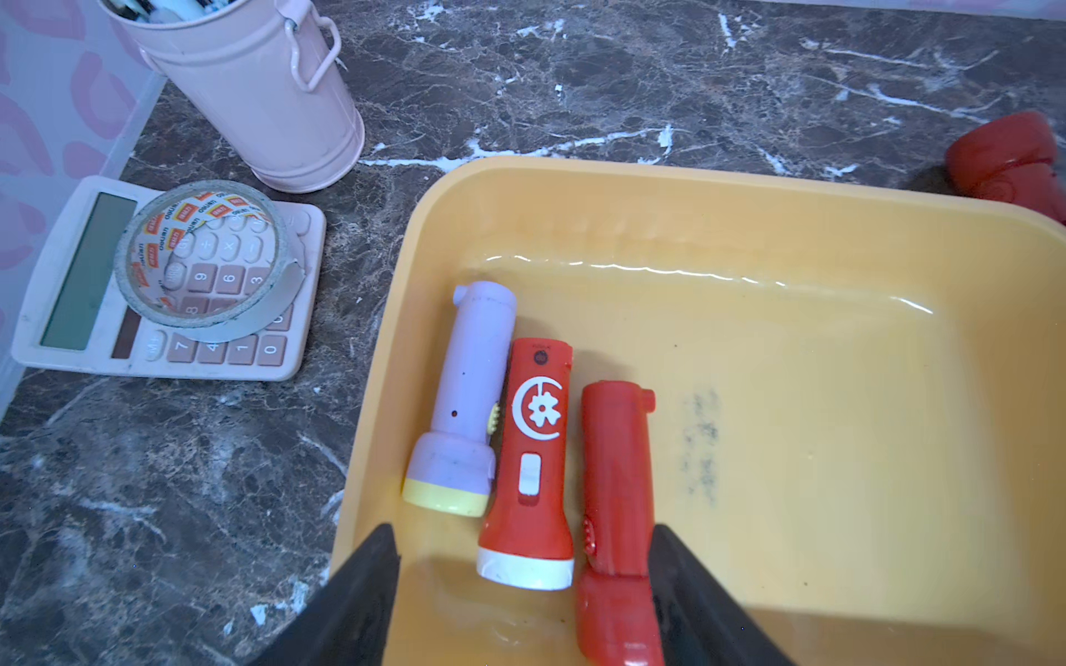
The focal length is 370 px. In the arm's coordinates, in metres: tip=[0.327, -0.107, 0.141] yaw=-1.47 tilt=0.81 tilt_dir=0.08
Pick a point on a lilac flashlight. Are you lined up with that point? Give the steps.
Lilac flashlight: pixel (453, 459)
Spot straight below the gripper: (519, 510)
Error right in the image: about -0.033 m
Error up in the image: about 0.022 m
Image right, in the arm's axes = (cos(yaw), sin(yaw)) = (cos(-1.47), sin(-1.47)) = (0.101, -0.995)
Image up, in the arm's axes = (-sin(yaw), cos(yaw)) = (0.995, 0.101)
Move = error right * image right + error up * image up = -0.033 * (0.101, -0.995) + 0.022 * (0.995, 0.101) = (0.019, 0.035) m
New position = tip + move = (0.327, -0.107) + (0.019, 0.035) = (0.346, -0.072) m
Distance to move = sqrt(0.019^2 + 0.035^2) = 0.040 m
Lined up (within 0.02 m)? 0.040 >= 0.02, so no
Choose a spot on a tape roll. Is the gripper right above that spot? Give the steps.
Tape roll: pixel (186, 211)
Spot straight below the gripper: (519, 510)
Error right in the image: about -0.210 m
Error up in the image: about 0.163 m
Image right, in the arm's axes = (cos(yaw), sin(yaw)) = (cos(-1.47), sin(-1.47)) = (0.101, -0.995)
Image up, in the arm's axes = (-sin(yaw), cos(yaw)) = (0.995, 0.101)
Move = error right * image right + error up * image up = -0.210 * (0.101, -0.995) + 0.163 * (0.995, 0.101) = (0.141, 0.225) m
New position = tip + move = (0.327, -0.107) + (0.141, 0.225) = (0.468, 0.118) m
Distance to move = sqrt(0.141^2 + 0.225^2) = 0.266 m
Lined up (within 0.02 m)? 0.266 >= 0.02, so no
